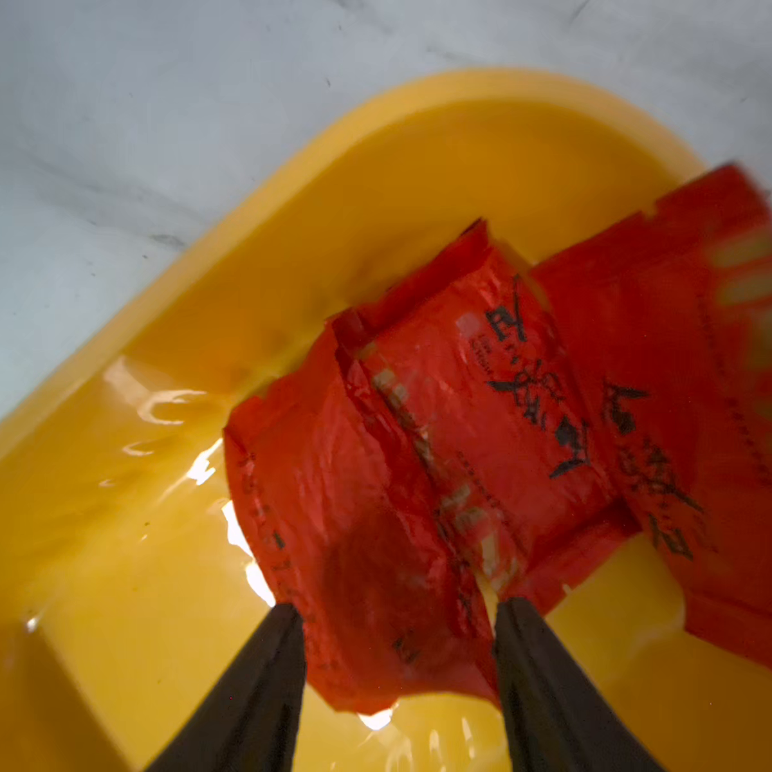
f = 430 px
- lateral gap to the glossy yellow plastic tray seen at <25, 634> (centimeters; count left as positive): 12.4
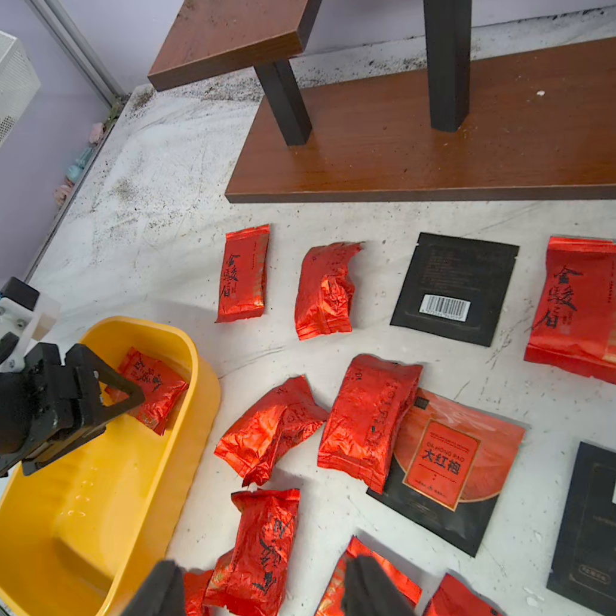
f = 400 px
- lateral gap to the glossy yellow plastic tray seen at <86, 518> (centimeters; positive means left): 17.8
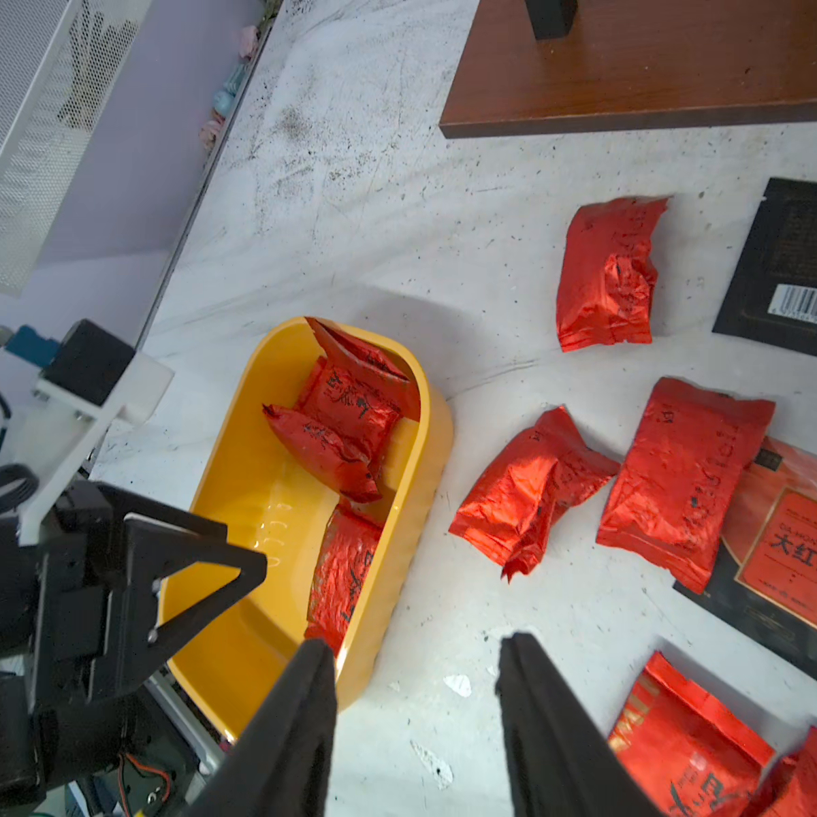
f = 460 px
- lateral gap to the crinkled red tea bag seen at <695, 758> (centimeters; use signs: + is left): -12.8
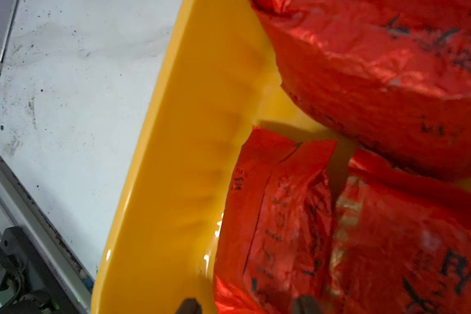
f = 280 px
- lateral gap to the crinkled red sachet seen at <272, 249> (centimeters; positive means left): -1.1
